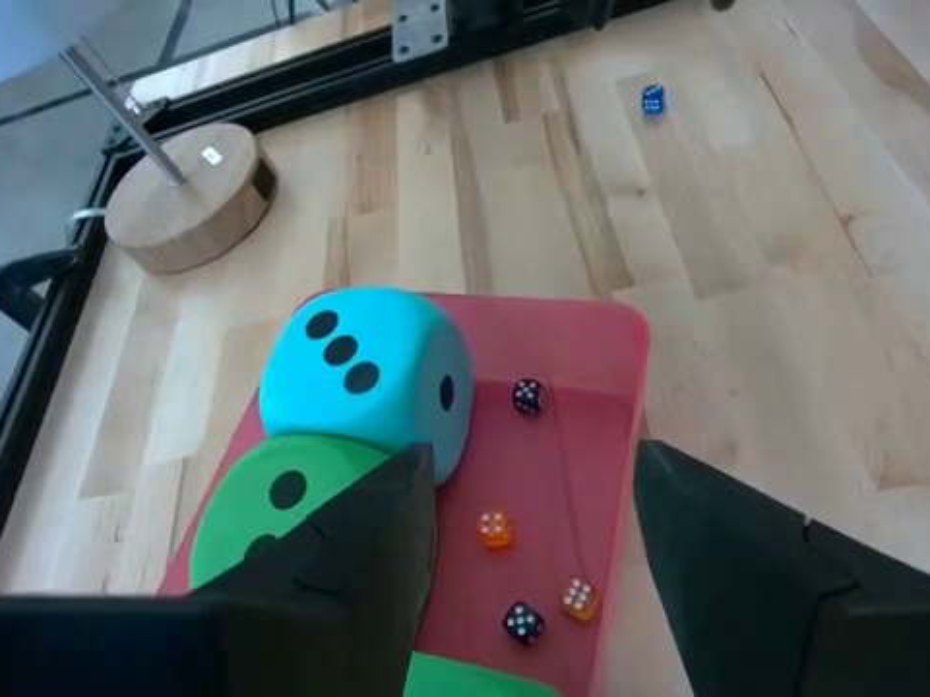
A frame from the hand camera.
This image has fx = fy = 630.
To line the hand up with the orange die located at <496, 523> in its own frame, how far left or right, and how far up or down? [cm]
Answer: 0.3 centimeters left / 12.3 centimeters down
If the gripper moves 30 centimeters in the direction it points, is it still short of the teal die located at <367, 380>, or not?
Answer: no
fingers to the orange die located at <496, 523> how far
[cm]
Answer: 19.9 centimeters
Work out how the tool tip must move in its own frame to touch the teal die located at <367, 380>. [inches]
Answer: 2.4 inches left / 1.9 inches down / 6.2 inches forward
